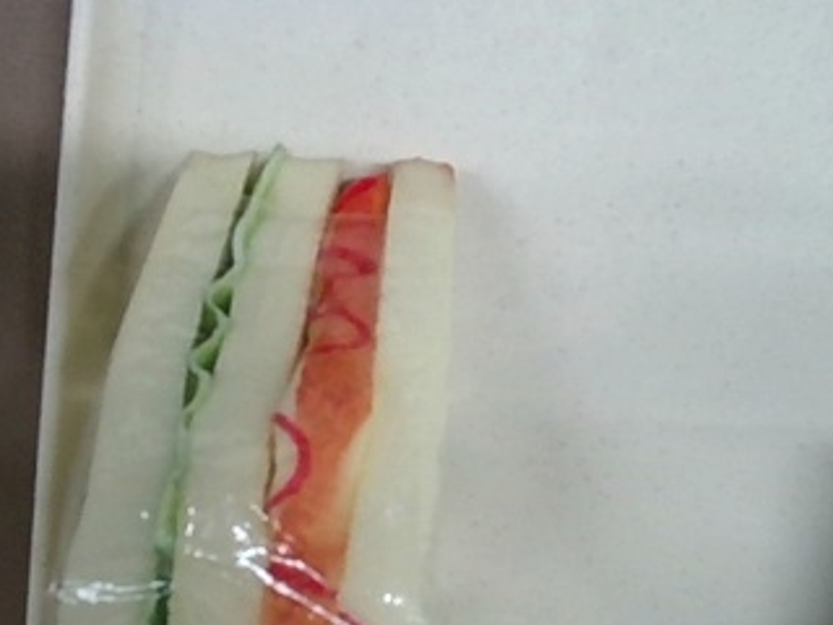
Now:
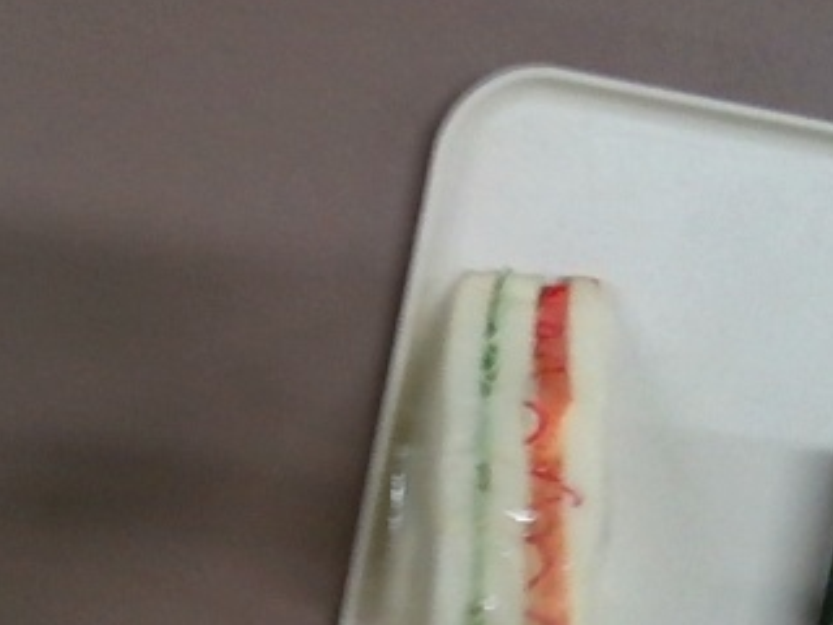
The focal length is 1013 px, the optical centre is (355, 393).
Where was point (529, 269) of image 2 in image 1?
[310, 141]
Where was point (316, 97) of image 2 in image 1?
out of view
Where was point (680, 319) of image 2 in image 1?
[596, 216]
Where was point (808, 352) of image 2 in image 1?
[826, 267]
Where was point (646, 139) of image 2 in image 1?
out of view
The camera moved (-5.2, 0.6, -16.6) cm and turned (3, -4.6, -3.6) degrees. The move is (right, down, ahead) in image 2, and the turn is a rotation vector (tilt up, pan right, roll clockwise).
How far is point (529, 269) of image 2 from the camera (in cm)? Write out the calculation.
Same point in image 1: (310, 141)
Lens distortion: small
Corrected for the turn = (310, 141) rotated by (-3, 4.6, 3.6) degrees = (405, 197)
Parallax in x = 405 - 529 = -124 px
Pixels from centre = 405 - 355 = 50 px
Depth = (focal length * move right - pixels from centre * move ahead) / parallax = (1013 * (-5.2) - 50 * (-16.6)) / (-124) = (-5267.6 - (-830)) / (-124) = -4437.6 / (-124) = 35.8 cm
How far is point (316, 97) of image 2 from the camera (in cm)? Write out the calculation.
Same point in image 1: out of view, so can't triangulate
Estimated depth: about 34.1 cm
